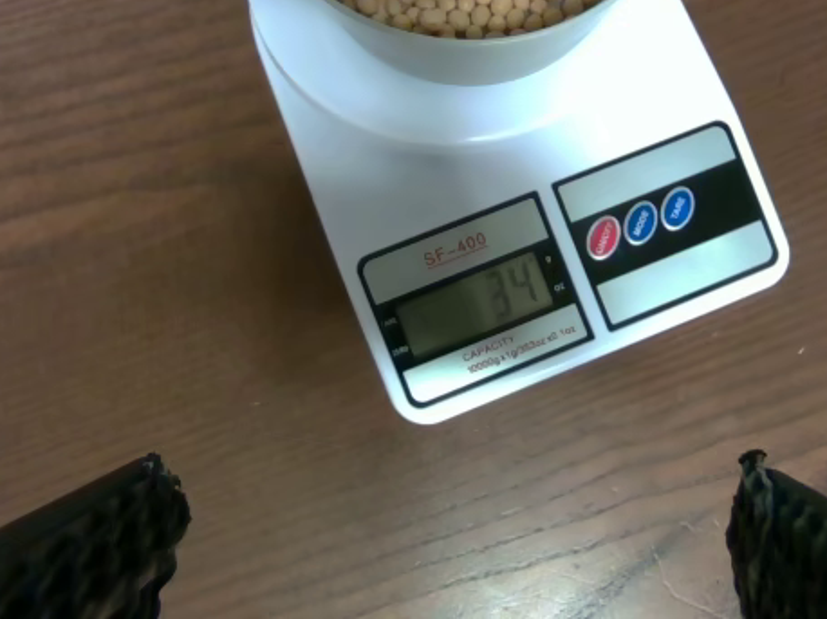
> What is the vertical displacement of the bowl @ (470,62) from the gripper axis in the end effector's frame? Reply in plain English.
Moving 5.8 cm up aligns it.
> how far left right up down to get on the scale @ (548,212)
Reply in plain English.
3.1 cm to the right and 0.8 cm up should do it.
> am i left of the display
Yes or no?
yes
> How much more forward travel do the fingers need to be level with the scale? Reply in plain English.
Roughly 12.8 cm.
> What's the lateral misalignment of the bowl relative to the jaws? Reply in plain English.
0.3 cm to the right, approximately.
